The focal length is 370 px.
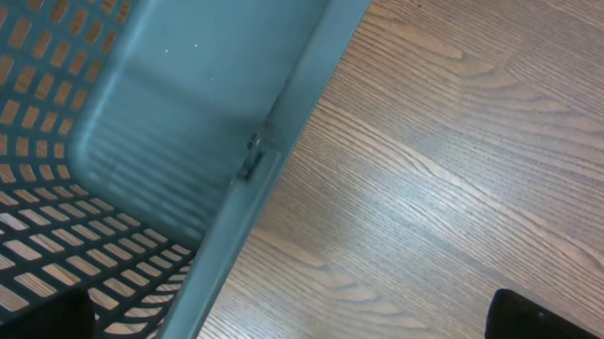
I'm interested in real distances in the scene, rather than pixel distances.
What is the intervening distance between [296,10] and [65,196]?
0.334 meters

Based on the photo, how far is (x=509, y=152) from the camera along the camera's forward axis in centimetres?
42.0

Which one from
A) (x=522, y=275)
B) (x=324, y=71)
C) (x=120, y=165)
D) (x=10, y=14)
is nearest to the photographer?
(x=324, y=71)

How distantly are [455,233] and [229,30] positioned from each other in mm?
352

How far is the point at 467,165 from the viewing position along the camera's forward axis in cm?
42.2

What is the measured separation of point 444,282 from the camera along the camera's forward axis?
0.417m

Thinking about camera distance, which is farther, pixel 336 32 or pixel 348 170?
pixel 348 170

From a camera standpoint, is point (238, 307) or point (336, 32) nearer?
point (336, 32)

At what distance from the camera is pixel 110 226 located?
38.2 cm

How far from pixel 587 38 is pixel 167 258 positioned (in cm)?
51.2

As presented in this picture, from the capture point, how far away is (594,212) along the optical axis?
0.409m

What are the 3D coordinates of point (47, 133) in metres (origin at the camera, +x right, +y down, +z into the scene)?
(-0.286, -0.041, 0.405)

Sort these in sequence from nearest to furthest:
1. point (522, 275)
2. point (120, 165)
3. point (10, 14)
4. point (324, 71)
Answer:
point (324, 71) → point (10, 14) → point (522, 275) → point (120, 165)

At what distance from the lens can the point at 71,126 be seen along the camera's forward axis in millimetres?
437

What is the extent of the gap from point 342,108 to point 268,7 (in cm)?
14.9

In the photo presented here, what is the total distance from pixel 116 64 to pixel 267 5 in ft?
0.657

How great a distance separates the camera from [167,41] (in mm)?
452

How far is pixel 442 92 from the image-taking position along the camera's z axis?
0.429 meters

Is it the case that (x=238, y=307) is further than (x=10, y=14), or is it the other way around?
(x=238, y=307)

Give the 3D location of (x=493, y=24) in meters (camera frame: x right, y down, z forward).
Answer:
(0.215, -0.163, 0.429)

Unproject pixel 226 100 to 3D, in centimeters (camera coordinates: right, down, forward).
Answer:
(-9.0, -8.2, 44.3)

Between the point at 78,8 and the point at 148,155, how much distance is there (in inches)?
6.73

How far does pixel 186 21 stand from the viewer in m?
0.452
